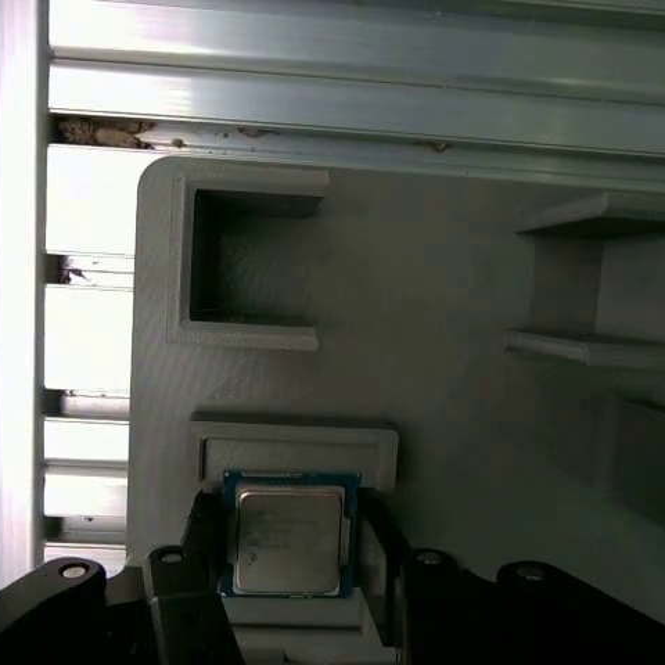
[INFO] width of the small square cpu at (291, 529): 3.4 cm.
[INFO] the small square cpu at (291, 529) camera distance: 15.0 cm.
